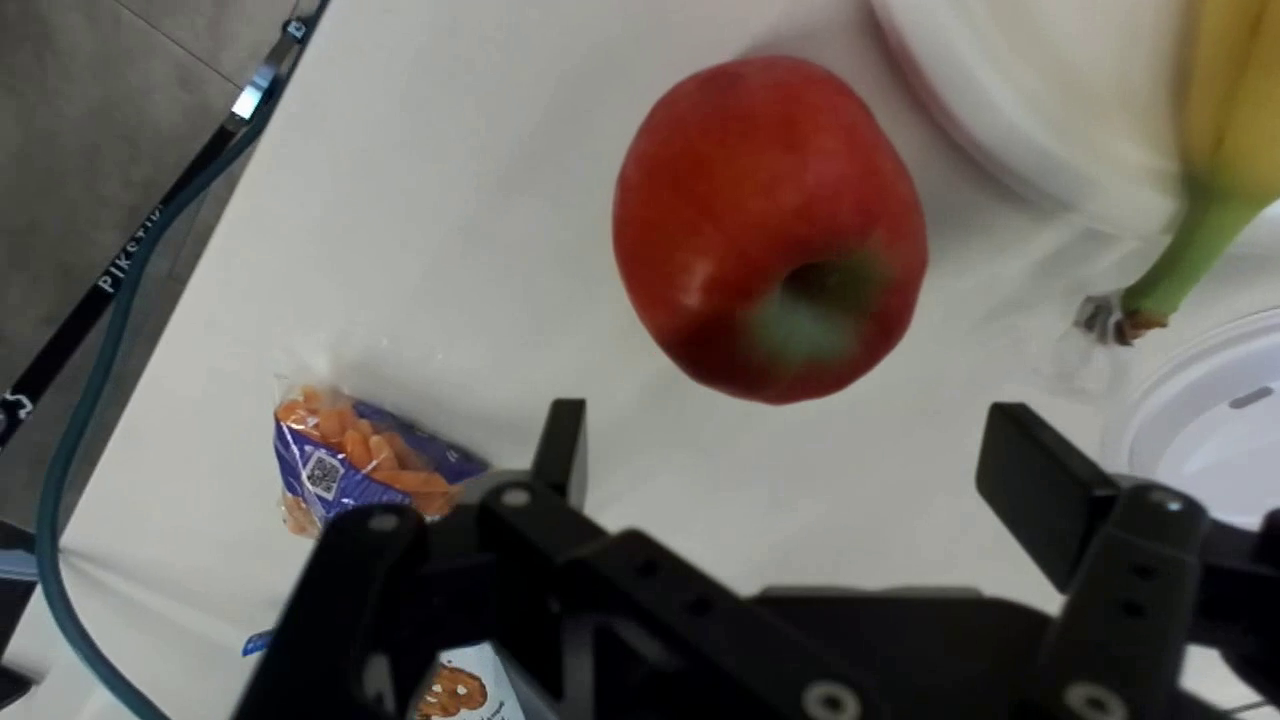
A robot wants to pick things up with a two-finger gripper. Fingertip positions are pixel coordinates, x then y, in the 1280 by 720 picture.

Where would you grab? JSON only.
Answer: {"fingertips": [[576, 233], [977, 203]]}

